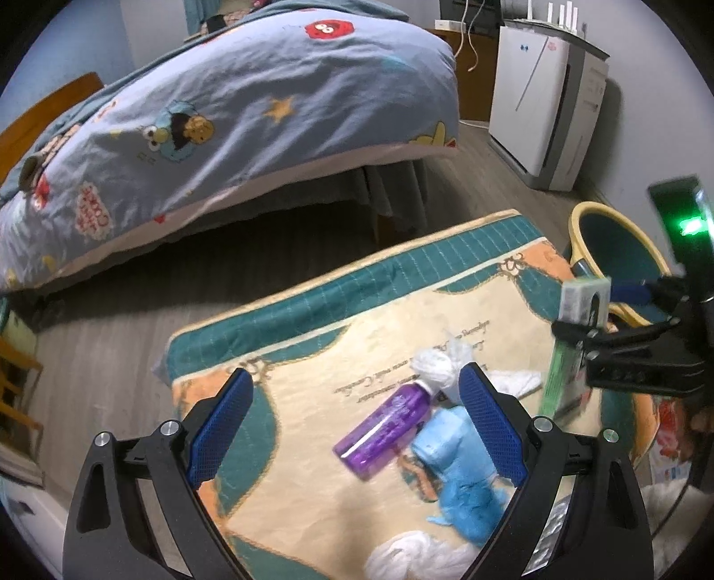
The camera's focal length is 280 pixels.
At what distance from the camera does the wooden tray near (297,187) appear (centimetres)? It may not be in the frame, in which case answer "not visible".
not visible
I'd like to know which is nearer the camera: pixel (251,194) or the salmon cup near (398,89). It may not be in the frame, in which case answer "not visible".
not visible
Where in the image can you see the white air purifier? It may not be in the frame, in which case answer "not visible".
(540,103)
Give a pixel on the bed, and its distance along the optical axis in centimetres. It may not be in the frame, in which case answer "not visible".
(250,111), 33.8cm
